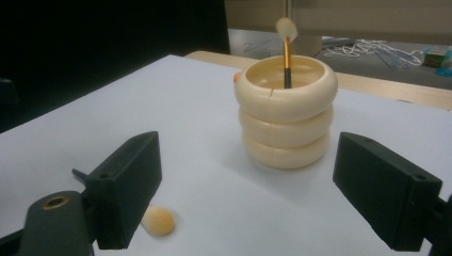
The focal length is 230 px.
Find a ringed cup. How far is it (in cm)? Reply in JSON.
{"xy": [287, 109], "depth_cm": 20.5}
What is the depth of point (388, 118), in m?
0.302
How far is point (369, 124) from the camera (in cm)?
29.9
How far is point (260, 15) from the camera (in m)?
1.681
